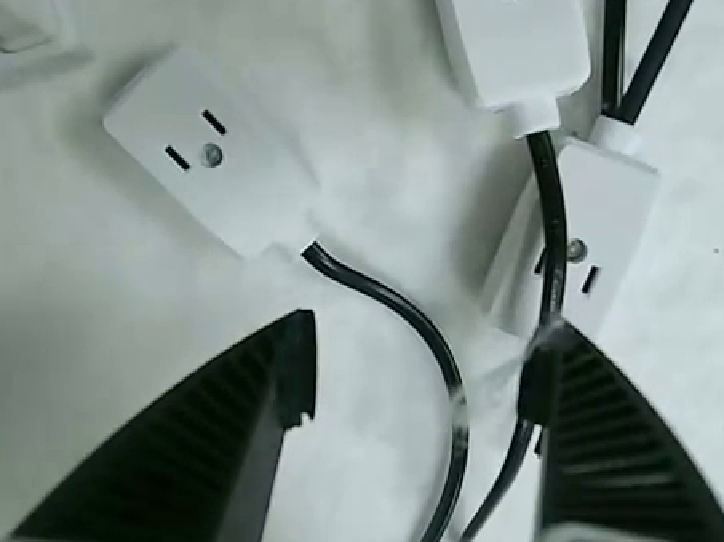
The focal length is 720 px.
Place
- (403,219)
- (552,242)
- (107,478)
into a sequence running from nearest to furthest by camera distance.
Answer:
(107,478) < (552,242) < (403,219)

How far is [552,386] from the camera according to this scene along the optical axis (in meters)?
0.112

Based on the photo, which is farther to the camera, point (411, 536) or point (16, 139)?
point (411, 536)

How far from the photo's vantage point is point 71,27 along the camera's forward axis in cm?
18.0

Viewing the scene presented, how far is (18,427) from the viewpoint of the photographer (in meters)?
0.200

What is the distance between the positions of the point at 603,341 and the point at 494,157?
5.8cm

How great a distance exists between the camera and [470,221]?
0.193 meters

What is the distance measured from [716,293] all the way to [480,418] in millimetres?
71

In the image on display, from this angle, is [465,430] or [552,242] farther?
[465,430]

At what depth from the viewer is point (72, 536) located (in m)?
0.082

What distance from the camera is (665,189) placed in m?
0.192

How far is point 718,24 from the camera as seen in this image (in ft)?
0.604

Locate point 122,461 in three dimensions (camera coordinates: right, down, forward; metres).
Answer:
(-0.031, 0.025, 0.095)

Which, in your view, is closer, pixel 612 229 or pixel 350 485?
pixel 612 229

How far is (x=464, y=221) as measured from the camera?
193mm

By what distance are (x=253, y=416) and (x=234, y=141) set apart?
0.271 feet

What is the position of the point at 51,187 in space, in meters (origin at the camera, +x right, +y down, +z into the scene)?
(-0.081, -0.022, 0.188)

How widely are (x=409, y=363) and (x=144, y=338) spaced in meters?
0.072

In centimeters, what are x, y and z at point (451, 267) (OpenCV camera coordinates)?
(2.4, -0.1, 19.5)

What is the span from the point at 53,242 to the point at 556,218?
0.128 meters

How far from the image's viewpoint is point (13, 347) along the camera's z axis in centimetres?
19.6

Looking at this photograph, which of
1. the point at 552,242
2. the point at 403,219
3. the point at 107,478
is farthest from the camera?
the point at 403,219

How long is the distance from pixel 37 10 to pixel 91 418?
10.8cm
